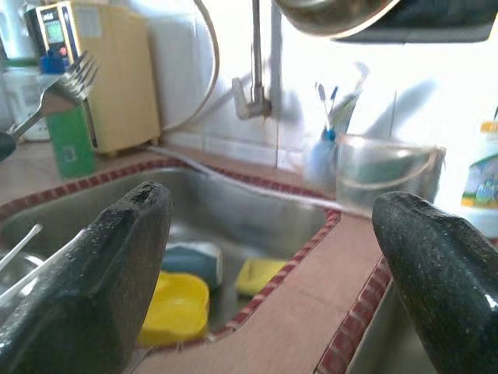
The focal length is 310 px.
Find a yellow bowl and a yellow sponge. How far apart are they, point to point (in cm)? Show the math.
Yellow bowl: at (177, 313), depth ≈ 41.0 cm
Yellow sponge: at (257, 273), depth ≈ 50.1 cm
Offset in the image plane ≈ 11.1 cm
Depth offset = 50.1 - 41.0 = 9.1 cm
Total distance = √(offset in the image plane² + depth offset²) = √(11.1² + 9.1²) = 14.4 cm
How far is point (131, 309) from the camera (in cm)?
6.9
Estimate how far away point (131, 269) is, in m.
0.067
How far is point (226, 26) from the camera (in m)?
0.563
